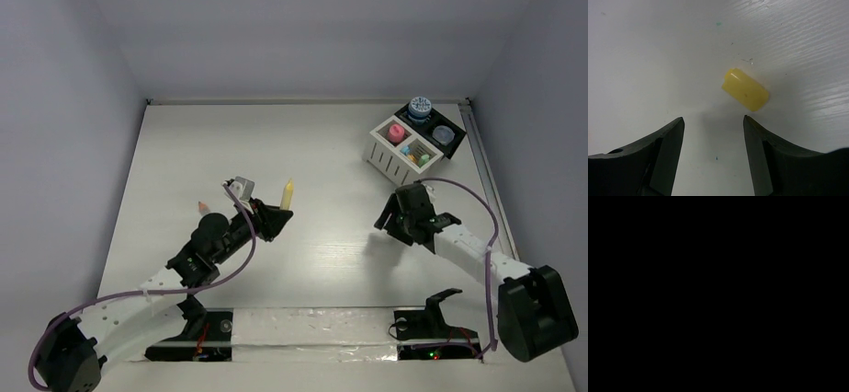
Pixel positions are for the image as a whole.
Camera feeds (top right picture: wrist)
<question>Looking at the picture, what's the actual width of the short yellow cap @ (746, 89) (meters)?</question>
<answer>Close to 0.027 metres.</answer>
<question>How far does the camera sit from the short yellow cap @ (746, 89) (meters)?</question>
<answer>I'd say 0.158 metres.</answer>
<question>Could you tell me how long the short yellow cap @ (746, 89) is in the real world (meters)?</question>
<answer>I'd say 0.048 metres.</answer>
